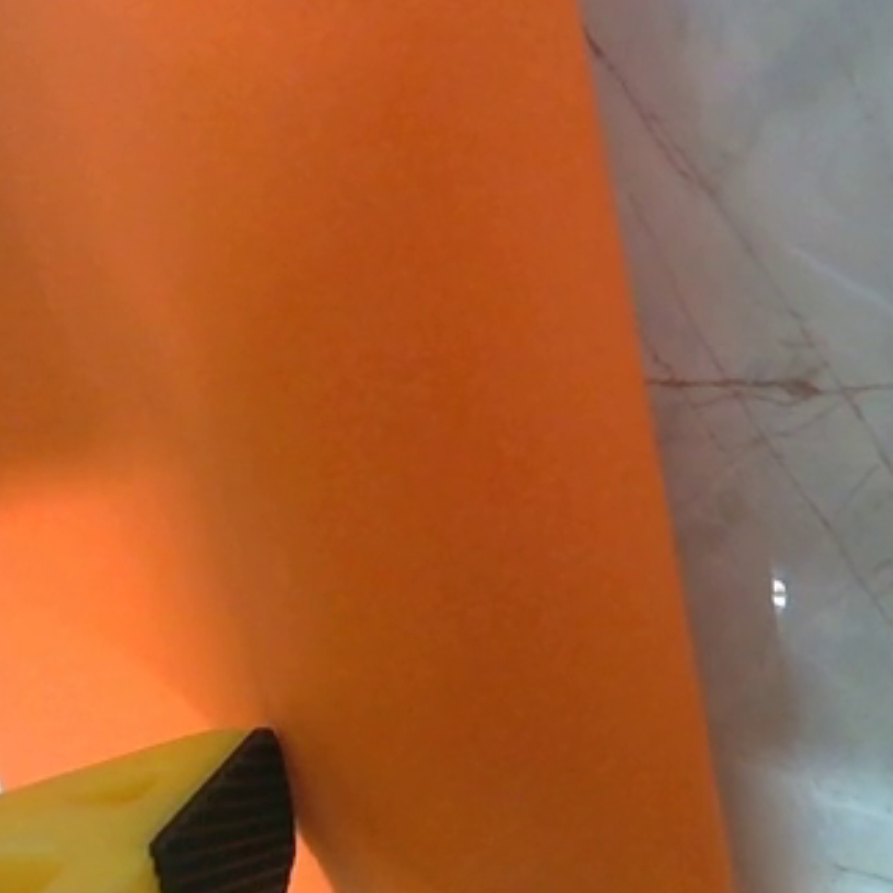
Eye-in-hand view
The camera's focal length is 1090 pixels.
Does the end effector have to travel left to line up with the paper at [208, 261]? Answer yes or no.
Yes.
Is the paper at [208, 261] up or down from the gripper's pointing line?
Up.
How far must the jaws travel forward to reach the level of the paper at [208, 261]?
About 0.017m.
